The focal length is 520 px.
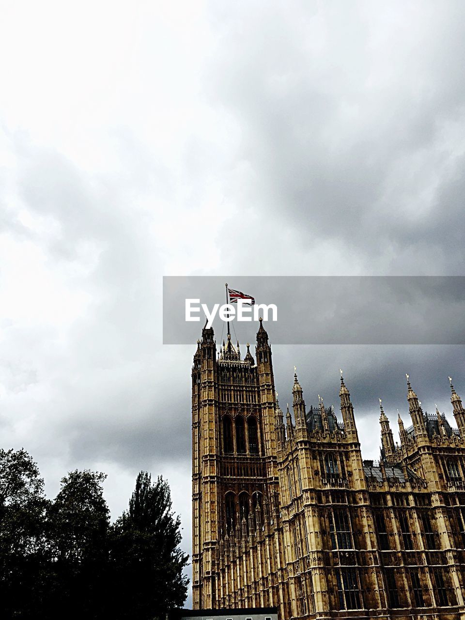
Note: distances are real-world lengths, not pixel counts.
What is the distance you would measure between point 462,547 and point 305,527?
1670 cm

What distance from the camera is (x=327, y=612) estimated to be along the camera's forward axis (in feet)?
146

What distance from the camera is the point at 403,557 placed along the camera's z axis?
1964 inches

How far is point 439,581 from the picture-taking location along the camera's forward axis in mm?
49906

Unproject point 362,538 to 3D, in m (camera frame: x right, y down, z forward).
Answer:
(12.25, 21.51, 48.97)

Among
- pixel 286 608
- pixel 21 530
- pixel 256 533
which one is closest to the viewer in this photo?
pixel 21 530

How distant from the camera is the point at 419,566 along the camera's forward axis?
49.9 m

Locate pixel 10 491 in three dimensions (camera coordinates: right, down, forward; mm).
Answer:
(-14963, 12222, 35031)

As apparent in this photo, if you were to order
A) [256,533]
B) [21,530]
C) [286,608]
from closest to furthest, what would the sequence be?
[21,530] < [286,608] < [256,533]

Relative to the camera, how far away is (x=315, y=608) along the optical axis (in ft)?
149

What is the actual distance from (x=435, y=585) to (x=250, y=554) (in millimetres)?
25239

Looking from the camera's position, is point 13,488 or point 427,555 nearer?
point 13,488

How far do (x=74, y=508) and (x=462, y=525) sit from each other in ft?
128

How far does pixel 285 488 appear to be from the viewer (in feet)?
180

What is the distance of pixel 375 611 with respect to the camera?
45.8 meters

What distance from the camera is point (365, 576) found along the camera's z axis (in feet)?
155

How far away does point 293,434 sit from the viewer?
5419cm

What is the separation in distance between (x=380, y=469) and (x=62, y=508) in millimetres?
34419

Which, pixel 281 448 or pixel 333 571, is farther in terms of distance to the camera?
pixel 281 448

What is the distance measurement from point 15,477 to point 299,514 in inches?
1096

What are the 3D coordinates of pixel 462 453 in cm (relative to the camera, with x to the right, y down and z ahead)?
(2503, 1564, 5662)

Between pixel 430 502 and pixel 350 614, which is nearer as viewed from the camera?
pixel 350 614

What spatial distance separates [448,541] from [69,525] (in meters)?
37.1
